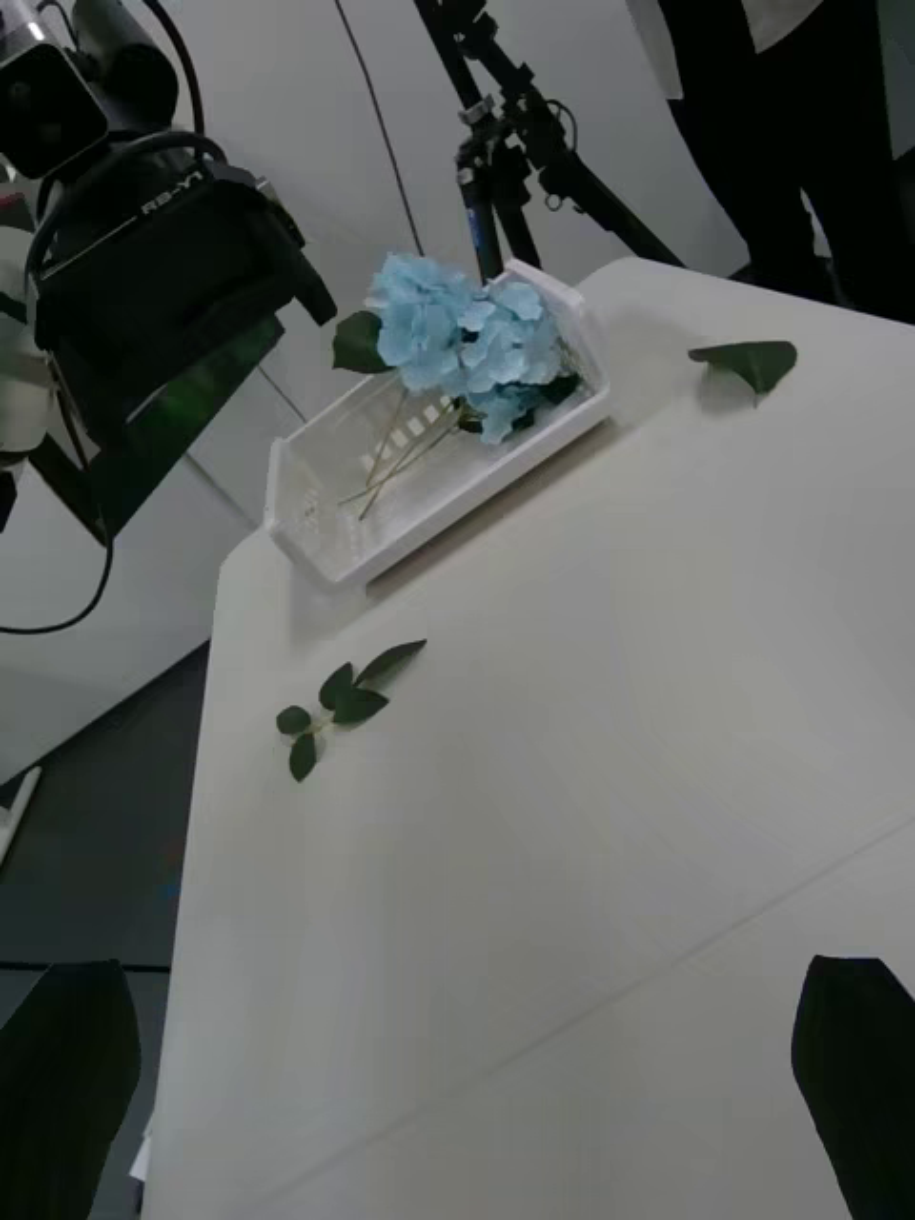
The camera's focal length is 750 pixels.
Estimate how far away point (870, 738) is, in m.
0.363
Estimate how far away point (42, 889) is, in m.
2.392
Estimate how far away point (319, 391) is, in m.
2.306
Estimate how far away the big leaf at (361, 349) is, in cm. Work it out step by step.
Actual size ≈ 6.5 cm
Edges: (361, 311), (361, 372)
Size in pixels = 372 - 311 = 61 px
Distance = focal length * actual size / size in pixels = 750 * 6.5 / 61 = 79.9 cm
